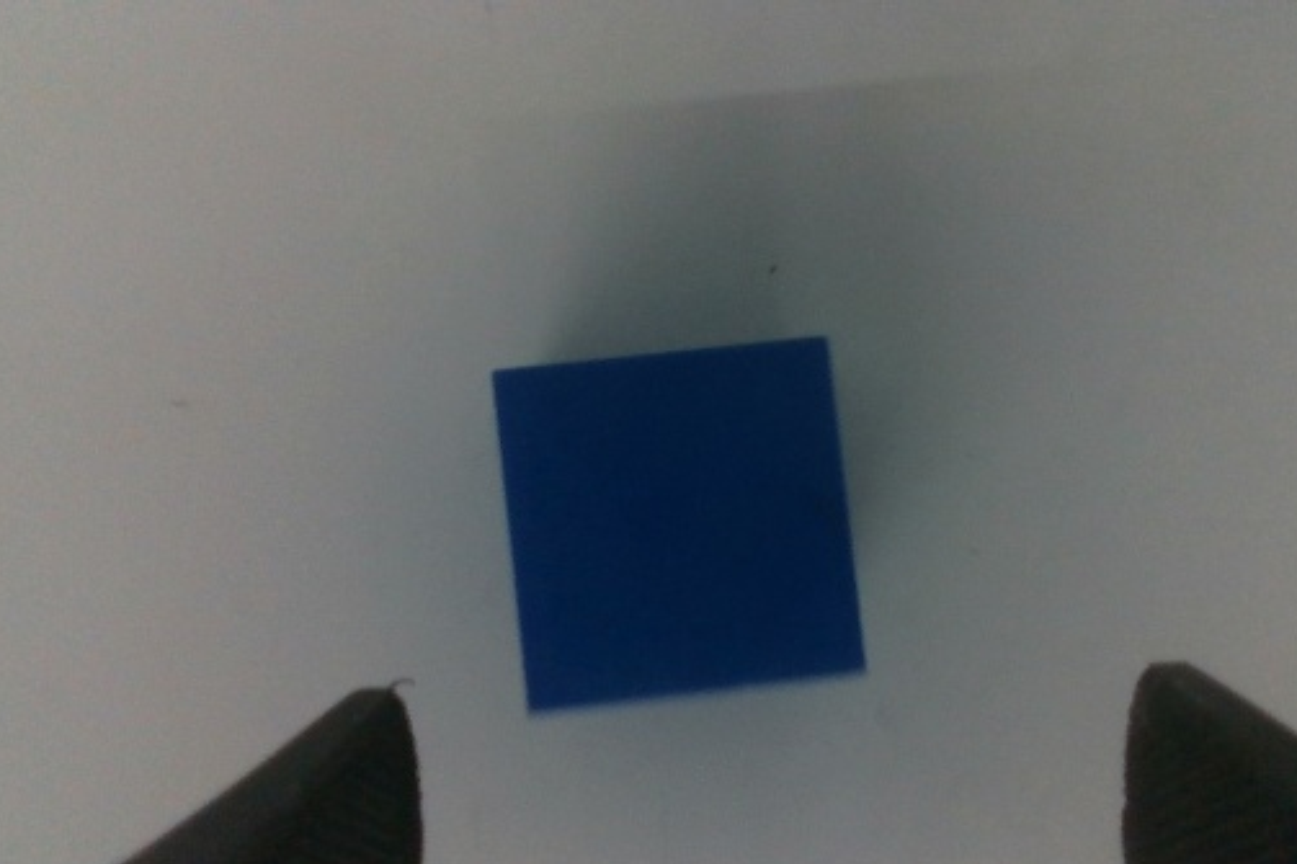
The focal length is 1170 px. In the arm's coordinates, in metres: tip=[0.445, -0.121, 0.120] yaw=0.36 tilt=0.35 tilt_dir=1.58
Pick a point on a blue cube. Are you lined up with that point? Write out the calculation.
Blue cube: pixel (671, 450)
Where the gripper would land: (716, 660)
Gap right in the picture ~ -0.005 m
Gap up in the picture ~ 0.032 m
Picture right, in the arm's axes = (cos(yaw), sin(yaw)) = (cos(0.36), sin(0.36)) = (0.936, 0.352)
Picture up, in the arm's axes = (-sin(yaw), cos(yaw)) = (-0.352, 0.936)
Move = gap right * picture right + gap up * picture up = -0.005 * (0.936, 0.352) + 0.032 * (-0.352, 0.936) = (-0.016, 0.028) m
Target = tip + move = (0.445, -0.121) + (-0.016, 0.028) = (0.429, -0.093) m
Length of the move = sqrt((-0.016)**2 + 0.028**2) = 0.032 m
Lined up (within 0.02 m)? 0.032 >= 0.02, so no
